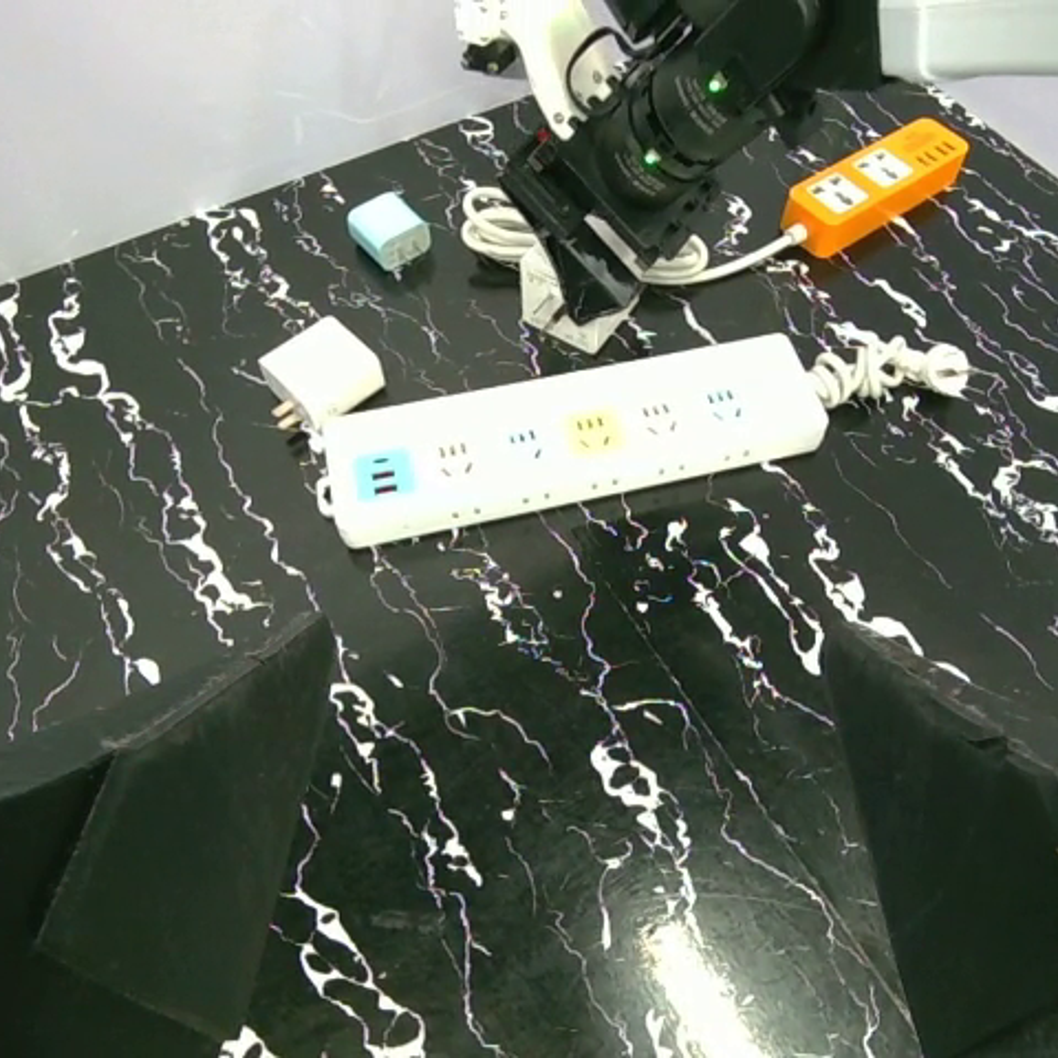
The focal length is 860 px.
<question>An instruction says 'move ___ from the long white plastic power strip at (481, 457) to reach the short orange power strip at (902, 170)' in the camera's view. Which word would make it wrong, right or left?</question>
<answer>Left</answer>
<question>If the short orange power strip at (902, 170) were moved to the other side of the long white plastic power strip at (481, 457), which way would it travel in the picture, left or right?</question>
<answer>Left</answer>
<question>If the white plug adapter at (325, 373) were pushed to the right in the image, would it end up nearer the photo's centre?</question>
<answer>Yes</answer>
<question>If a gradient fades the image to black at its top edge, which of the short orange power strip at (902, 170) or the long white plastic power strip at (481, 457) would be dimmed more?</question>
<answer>The short orange power strip</answer>
